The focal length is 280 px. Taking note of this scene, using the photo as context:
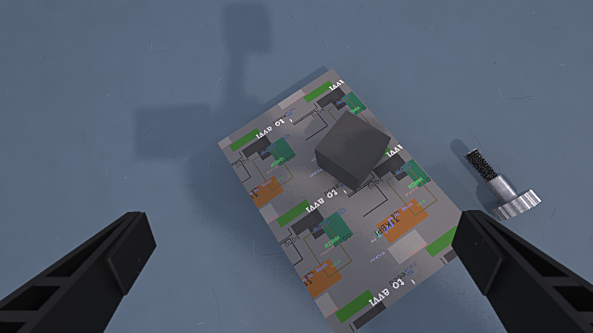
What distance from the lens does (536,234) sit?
0.684 feet

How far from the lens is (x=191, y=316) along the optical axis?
221 mm

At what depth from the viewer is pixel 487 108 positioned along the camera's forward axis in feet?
0.798

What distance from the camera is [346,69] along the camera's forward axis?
273 mm

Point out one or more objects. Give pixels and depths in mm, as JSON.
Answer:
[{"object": "book", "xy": [337, 221], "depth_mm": 203}, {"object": "cube", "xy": [351, 150], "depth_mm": 182}, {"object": "bolt", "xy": [502, 190], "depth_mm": 203}]

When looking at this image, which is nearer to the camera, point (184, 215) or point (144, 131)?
point (184, 215)

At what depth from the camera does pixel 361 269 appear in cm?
19.1

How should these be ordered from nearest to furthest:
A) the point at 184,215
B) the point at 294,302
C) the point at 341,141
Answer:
the point at 341,141
the point at 294,302
the point at 184,215

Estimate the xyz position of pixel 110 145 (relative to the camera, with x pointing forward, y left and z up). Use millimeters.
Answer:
(281, 184, 21)

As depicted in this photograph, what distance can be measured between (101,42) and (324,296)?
1.190 feet

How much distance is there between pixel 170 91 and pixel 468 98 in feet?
0.933

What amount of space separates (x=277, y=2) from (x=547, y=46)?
10.31 inches

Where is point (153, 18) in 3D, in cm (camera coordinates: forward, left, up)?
(32.9, 16.5, 17.1)

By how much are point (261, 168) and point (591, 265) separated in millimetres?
243

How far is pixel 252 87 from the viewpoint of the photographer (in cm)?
28.1

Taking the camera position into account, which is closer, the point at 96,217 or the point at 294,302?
the point at 294,302

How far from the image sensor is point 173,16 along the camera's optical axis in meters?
0.326

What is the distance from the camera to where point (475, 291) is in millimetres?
202
